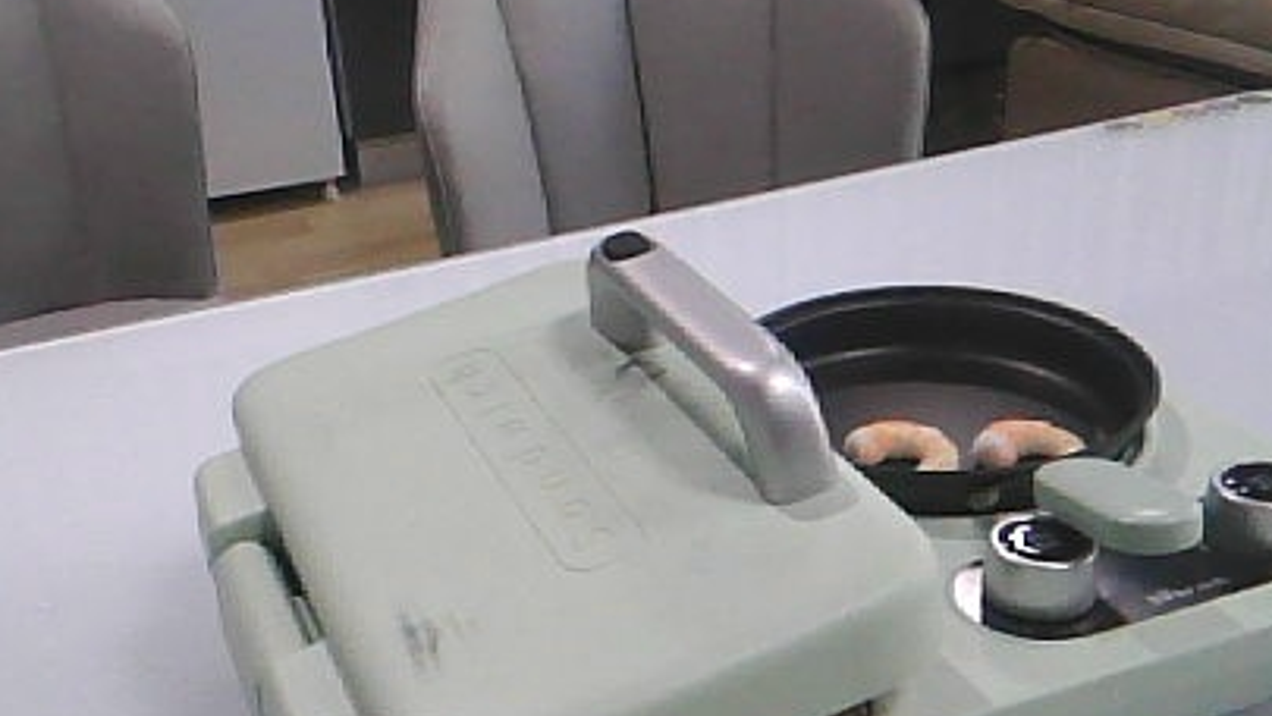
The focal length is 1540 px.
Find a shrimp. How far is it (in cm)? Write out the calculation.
Location: (1012, 441)
Edge pixels: (975, 449), (1068, 430)
Span in pixels = sqrt((1068 - 975)^2 + (449 - 430)^2) = 95 px
Physical span ≈ 3.6 cm
Distance = focal length * physical span / span in pixels = 1540 * 3.6 / 95 = 58.4 cm
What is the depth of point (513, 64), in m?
1.39
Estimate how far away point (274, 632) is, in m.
0.47
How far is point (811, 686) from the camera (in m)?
0.41
